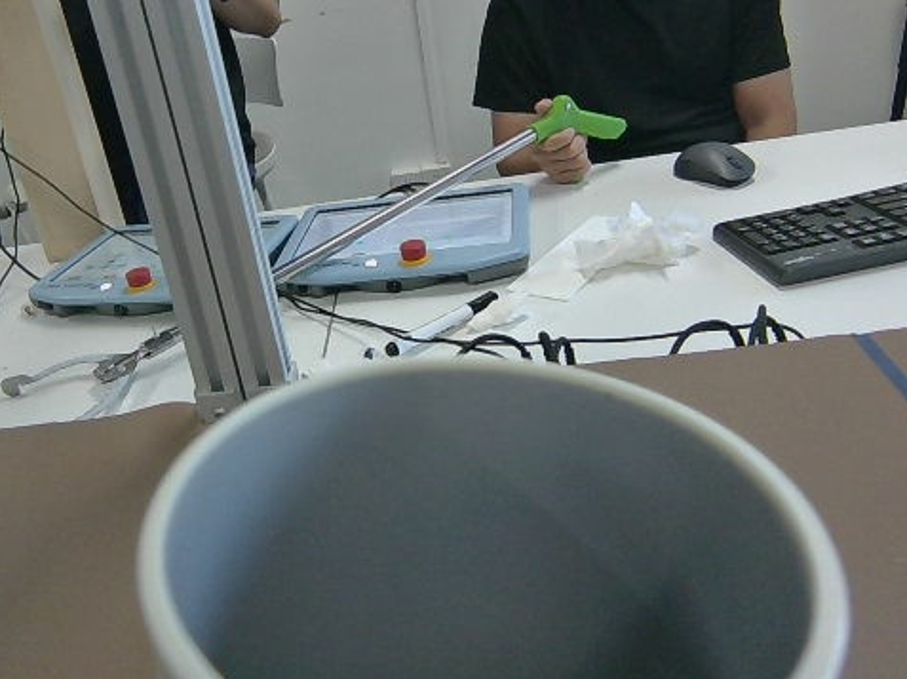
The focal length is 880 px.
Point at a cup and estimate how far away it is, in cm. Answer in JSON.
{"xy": [474, 527], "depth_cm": 15.2}
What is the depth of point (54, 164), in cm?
121.2
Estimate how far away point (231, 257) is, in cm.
54.7
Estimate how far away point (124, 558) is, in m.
0.491
